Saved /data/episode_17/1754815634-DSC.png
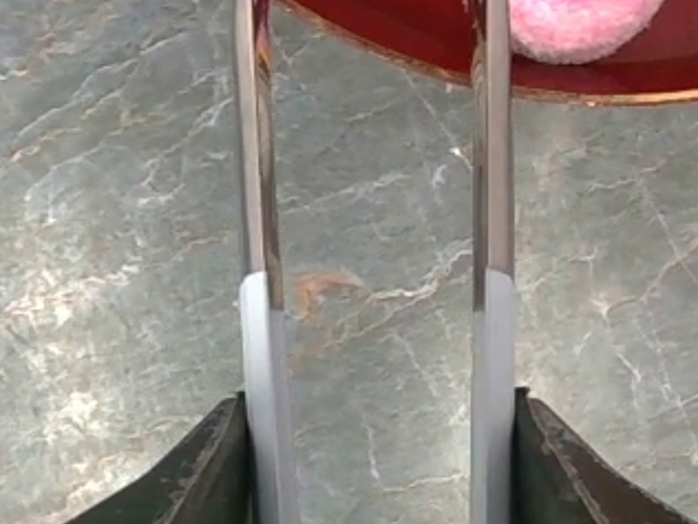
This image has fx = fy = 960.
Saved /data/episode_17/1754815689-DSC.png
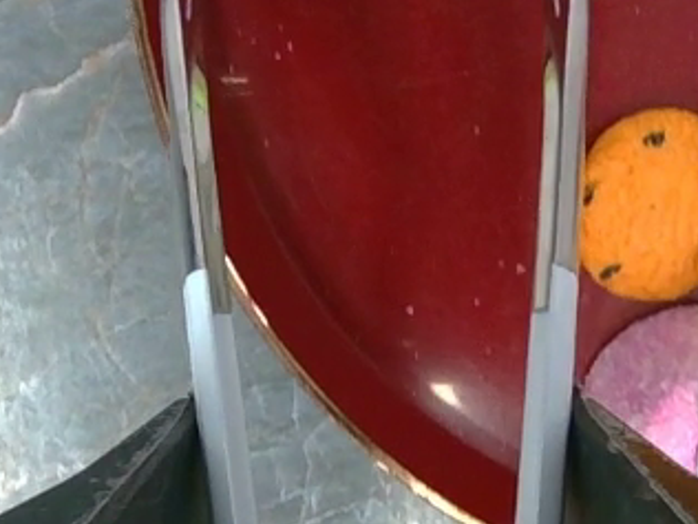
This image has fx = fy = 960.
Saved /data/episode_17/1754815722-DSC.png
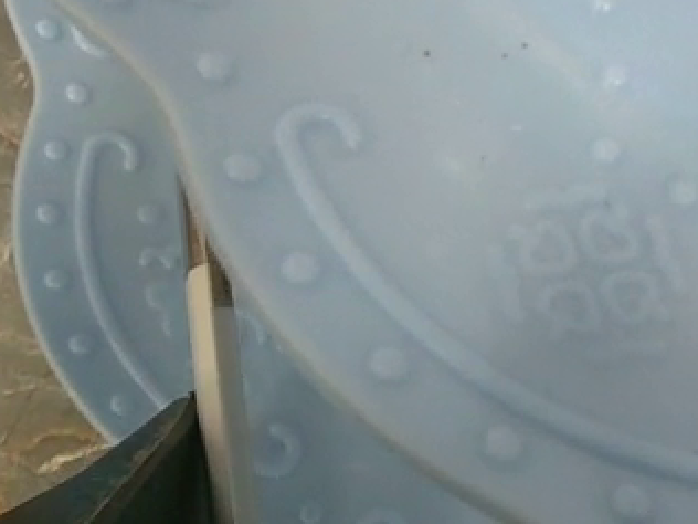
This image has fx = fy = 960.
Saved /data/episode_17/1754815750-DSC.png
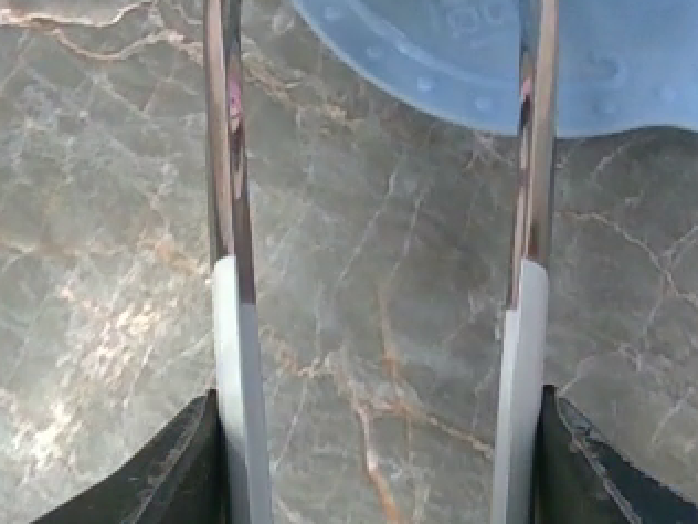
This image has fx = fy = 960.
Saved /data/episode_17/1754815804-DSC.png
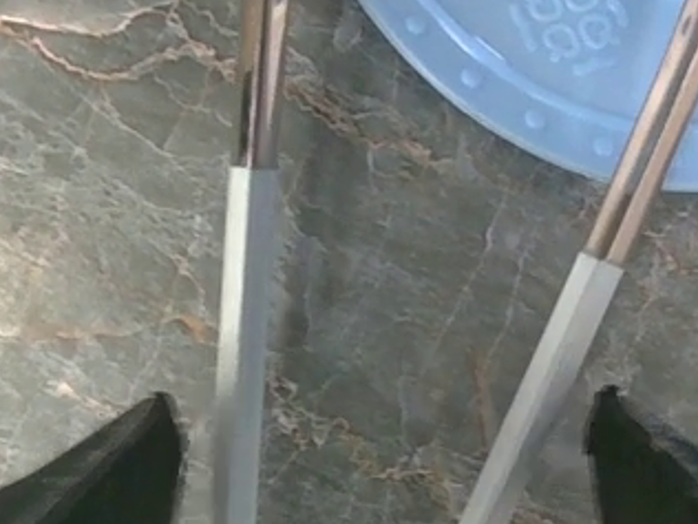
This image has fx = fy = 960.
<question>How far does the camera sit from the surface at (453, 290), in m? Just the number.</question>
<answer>0.176</answer>
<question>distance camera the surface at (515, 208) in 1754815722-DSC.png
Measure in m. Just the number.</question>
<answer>0.077</answer>
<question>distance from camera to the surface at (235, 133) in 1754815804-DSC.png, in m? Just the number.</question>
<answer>0.176</answer>
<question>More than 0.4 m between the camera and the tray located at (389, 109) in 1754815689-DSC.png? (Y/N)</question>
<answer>N.</answer>
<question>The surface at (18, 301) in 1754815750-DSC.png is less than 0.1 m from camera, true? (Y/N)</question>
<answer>N.</answer>
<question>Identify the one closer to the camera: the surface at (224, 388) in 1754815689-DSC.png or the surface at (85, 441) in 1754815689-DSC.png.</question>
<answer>surface at (224, 388) in 1754815689-DSC.png</answer>
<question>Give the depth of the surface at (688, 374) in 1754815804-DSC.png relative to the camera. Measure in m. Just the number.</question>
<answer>0.177</answer>
